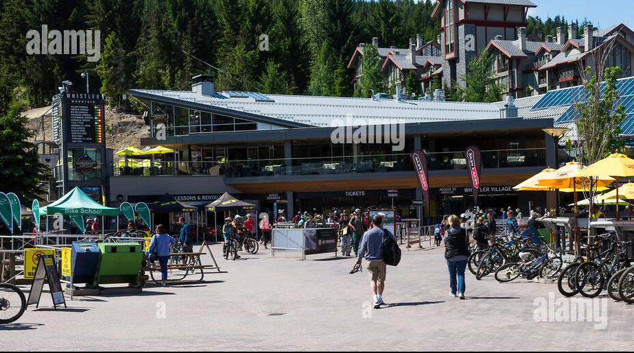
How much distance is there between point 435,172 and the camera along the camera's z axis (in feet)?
151

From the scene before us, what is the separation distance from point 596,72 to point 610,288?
1844 cm

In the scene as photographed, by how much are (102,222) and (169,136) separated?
50.2ft

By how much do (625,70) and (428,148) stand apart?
99.1ft

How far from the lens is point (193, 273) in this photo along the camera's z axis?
21.3 meters

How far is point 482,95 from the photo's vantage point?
6940 centimetres

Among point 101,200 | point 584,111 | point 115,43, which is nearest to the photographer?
point 584,111

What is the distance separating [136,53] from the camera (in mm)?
80789

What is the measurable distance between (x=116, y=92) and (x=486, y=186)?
147 ft

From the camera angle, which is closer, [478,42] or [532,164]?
[532,164]

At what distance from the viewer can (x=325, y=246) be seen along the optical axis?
2794cm

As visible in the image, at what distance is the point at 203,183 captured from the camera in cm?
4742

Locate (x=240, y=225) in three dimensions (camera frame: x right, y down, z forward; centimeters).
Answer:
(-303, 194, 3159)

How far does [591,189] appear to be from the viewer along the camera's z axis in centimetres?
1880

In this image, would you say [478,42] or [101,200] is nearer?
[101,200]

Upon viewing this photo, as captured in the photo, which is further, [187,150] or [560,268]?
[187,150]

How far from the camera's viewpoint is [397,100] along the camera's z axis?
6204cm

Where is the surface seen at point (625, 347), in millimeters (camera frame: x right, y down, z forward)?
(3475, 1929, 8699)

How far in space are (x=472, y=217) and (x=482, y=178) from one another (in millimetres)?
15448

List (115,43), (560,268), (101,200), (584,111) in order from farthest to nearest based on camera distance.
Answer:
(115,43) → (101,200) → (584,111) → (560,268)

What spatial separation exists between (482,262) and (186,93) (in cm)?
3886

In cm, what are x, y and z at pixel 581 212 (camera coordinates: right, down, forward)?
(897, 124, 2620)

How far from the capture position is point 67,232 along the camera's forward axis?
3801 centimetres
